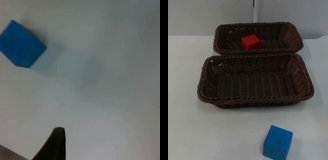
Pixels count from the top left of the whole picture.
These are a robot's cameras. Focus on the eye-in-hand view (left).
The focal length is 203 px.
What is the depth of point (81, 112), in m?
0.332
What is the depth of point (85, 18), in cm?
33.0
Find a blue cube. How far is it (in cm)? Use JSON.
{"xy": [19, 44], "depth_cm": 29.8}
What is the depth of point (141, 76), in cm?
31.4
